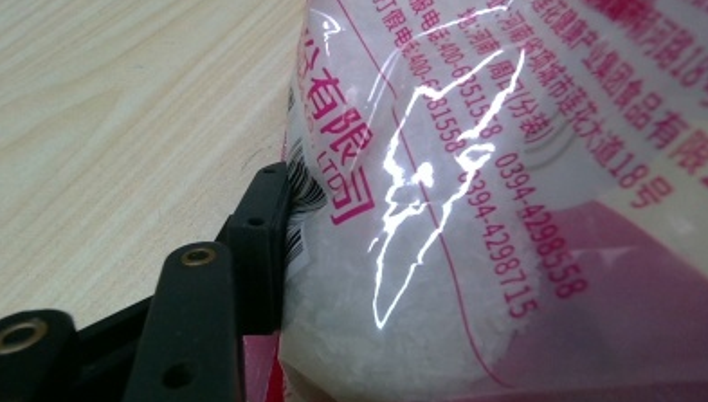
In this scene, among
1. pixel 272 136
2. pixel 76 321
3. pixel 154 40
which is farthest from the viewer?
pixel 154 40

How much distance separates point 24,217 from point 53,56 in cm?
6.9

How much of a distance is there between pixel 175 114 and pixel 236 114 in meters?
0.02

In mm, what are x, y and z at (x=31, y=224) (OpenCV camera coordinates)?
(-98, 7, 117)

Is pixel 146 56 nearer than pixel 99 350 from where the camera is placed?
No

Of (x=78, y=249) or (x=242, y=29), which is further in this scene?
(x=242, y=29)

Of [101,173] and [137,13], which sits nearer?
[101,173]

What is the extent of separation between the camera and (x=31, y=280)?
0.11 m

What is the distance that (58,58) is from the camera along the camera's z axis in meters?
0.15

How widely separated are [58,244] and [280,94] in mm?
82

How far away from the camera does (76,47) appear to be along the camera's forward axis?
14.9cm

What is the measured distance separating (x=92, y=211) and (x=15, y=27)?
0.10 metres

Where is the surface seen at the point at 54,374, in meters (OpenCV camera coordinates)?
(-0.038, 0.022, 0.049)

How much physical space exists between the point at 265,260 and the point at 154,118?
3.58 inches

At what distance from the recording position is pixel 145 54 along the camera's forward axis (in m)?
0.15

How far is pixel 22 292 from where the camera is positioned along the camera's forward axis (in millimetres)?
108

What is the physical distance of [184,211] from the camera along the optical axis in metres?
0.12

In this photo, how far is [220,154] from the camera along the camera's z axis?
126mm

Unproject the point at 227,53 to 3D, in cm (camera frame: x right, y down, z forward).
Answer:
(-4.8, -5.6, 14.6)

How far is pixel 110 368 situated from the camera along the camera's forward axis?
0.06 m

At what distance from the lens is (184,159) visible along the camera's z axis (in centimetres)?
12.5

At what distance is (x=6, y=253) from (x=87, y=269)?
2.6cm

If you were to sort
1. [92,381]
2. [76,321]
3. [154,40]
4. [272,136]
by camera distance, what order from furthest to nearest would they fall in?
[154,40]
[272,136]
[76,321]
[92,381]
